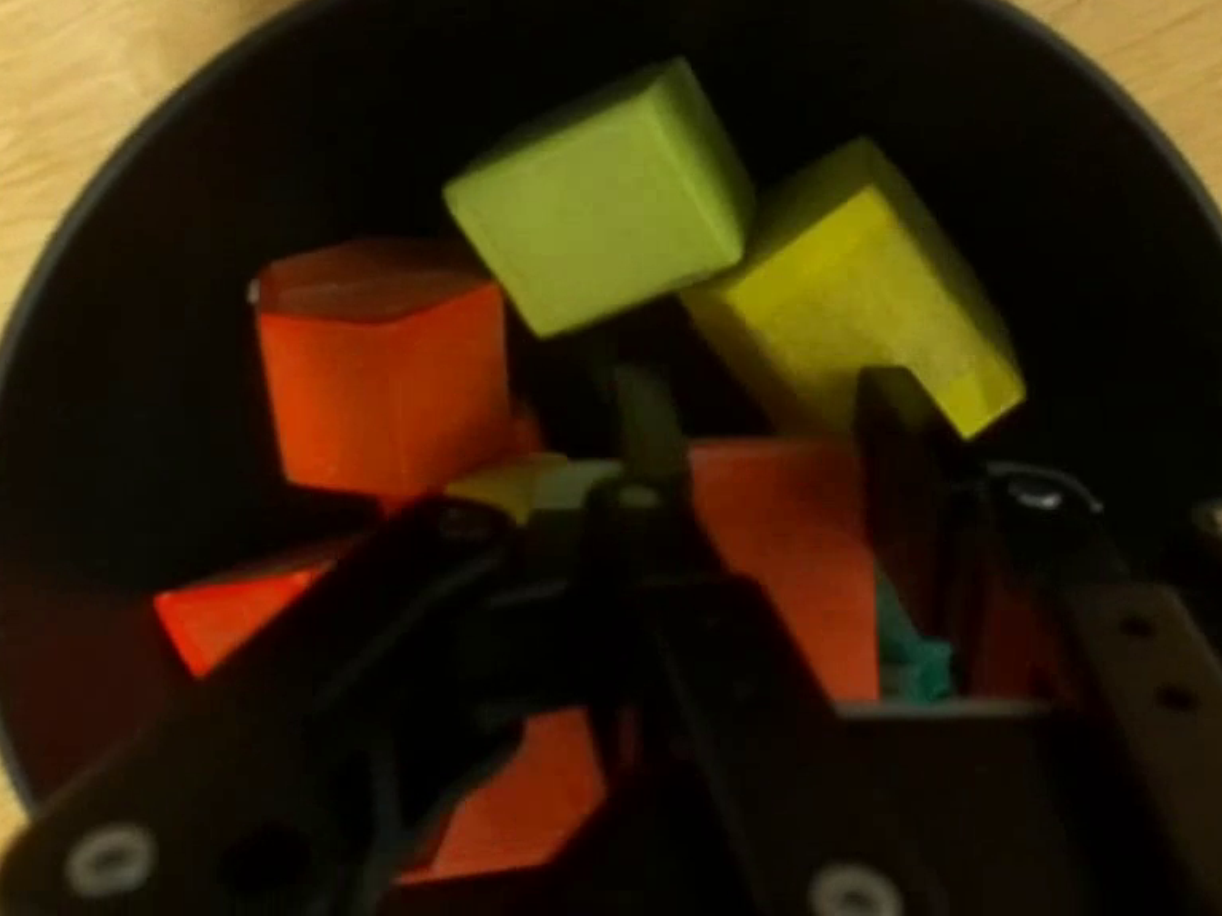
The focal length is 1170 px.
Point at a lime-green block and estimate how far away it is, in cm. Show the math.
Pixel: (599, 209)
Endpoints: (489, 266), (730, 145)
Apparent size = sqrt((730 - 489)^2 + (266 - 145)^2) = 270 px
Actual size ≈ 3.8 cm
Distance = focal length * actual size / apparent size = 1170 * 3.8 / 270 = 16.5 cm
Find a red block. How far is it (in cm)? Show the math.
Pixel: (379, 308)
Endpoints: (267, 378), (505, 357)
Apparent size = sqrt((505 - 267)^2 + (378 - 357)^2) = 239 px
Actual size ≈ 3.5 cm
Distance = focal length * actual size / apparent size = 1170 * 3.5 / 239 = 17.1 cm
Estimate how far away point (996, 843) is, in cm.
8.2
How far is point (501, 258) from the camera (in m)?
0.167
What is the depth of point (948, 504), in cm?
13.3
